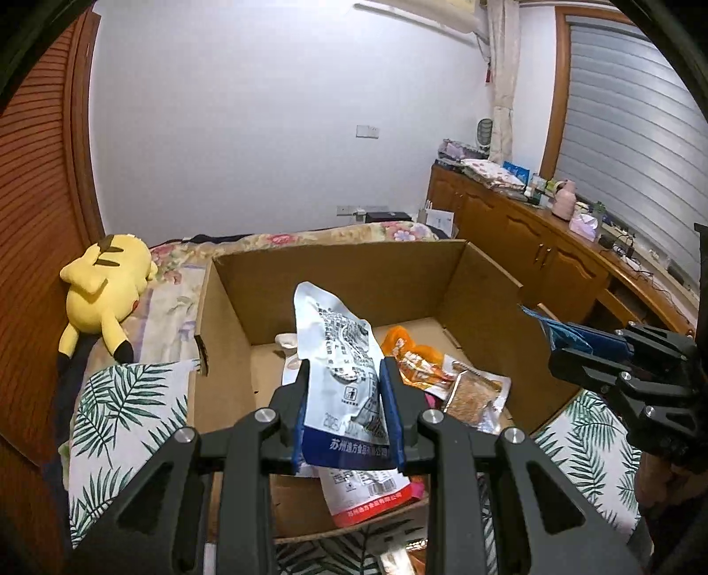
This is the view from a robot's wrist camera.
Operator: the depth at the spot at [166, 404]? [m] Use a full sentence.
Robot: The camera is separated from the spot at [166, 404] by 0.225 metres.
Operator: Which object lies further away from the lens, the spot at [567, 258] or the spot at [329, 461]? Use a full sentence.
Robot: Of the pair the spot at [567, 258] and the spot at [329, 461], the one farther out is the spot at [567, 258].
Operator: Please report the distance between the lens and the spot at [312, 105]. [m] Use a full sentence.
Robot: The distance between the lens and the spot at [312, 105] is 1.435 metres.
Operator: Tell me how far into the scene the spot at [523, 111] sits, measured from the camera. [m] Use a full sentence.
Robot: From the lens, the spot at [523, 111] is about 1.351 metres away.
Operator: depth from camera for the spot at [211, 247]
[m] Use a full sentence.
Robot: The distance between the lens and the spot at [211, 247] is 1.001 metres.
Operator: What's the spatial distance between the spot at [567, 258] and the spot at [329, 461]? [m] Use a full sentence.
Robot: The spot at [567, 258] and the spot at [329, 461] sit about 1.467 metres from each other.
Operator: Tell me the distance from the viewpoint to the spot at [213, 358]. [m] Use a full sentence.
Robot: The distance between the lens and the spot at [213, 358] is 0.175 metres.
Operator: Roughly how far is the spot at [312, 105] from the spot at [211, 247] in the actual scene? [m] Use a full sentence.
Robot: The real-world distance between the spot at [312, 105] and the spot at [211, 247] is approximately 1.157 metres.
